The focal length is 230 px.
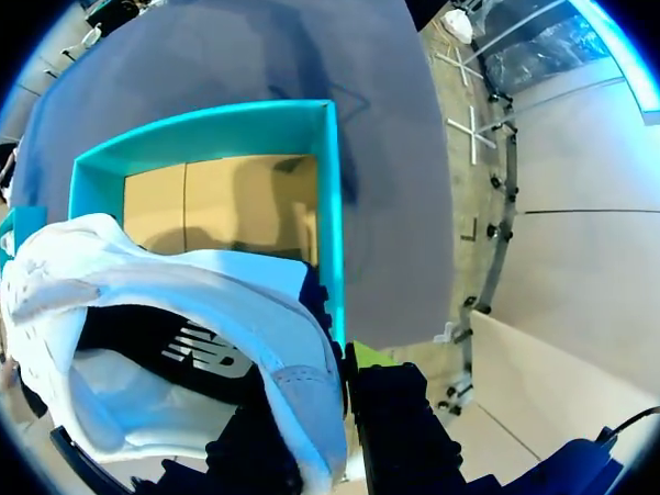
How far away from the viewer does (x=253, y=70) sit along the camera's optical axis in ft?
1.02

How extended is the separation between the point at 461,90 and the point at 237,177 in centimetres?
170.4

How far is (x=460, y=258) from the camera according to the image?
123.8 cm

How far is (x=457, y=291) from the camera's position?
1256 millimetres

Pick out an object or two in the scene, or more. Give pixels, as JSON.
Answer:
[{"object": "shoe", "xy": [185, 297]}]

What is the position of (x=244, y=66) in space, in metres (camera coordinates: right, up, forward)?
(-0.158, 0.333, 0.308)

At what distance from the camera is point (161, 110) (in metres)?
0.29

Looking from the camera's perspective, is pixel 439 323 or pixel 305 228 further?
pixel 439 323

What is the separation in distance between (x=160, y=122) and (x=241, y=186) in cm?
16.3

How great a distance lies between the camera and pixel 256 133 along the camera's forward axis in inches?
9.72

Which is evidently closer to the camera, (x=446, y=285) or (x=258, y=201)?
(x=258, y=201)

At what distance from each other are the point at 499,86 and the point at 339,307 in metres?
2.03

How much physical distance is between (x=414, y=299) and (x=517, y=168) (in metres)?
1.54

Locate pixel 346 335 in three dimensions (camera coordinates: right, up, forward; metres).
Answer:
(0.027, -0.146, 0.367)

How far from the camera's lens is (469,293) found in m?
1.26

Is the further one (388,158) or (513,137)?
(513,137)

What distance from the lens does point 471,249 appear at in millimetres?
1242

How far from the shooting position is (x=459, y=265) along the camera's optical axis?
1240 mm
